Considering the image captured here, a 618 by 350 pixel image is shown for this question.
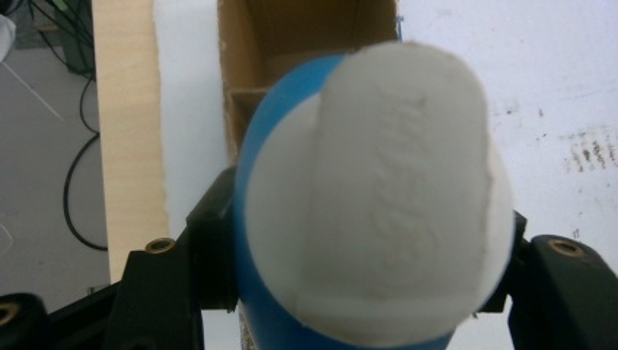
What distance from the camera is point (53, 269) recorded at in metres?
1.007

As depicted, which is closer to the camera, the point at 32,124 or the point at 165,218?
the point at 165,218

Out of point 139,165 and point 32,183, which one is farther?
point 32,183

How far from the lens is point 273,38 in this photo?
0.297 metres

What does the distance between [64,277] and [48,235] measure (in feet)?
0.481

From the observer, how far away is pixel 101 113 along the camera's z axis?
0.369m

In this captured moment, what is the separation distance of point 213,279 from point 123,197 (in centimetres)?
33.6

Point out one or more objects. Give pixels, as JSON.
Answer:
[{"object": "ball", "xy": [372, 197]}]

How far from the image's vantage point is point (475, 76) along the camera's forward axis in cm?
32.8

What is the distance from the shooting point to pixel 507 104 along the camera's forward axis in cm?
32.4

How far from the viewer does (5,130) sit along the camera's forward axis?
3.447 ft

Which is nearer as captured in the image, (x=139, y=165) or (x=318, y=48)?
(x=318, y=48)

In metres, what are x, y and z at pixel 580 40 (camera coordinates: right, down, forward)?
(0.281, -0.140, 0.325)

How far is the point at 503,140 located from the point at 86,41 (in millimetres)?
1169

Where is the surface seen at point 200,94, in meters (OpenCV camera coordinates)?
(-0.120, -0.089, 0.347)

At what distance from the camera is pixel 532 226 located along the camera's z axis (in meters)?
0.312

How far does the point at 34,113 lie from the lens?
104.6cm

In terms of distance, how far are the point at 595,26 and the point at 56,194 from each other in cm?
133.5
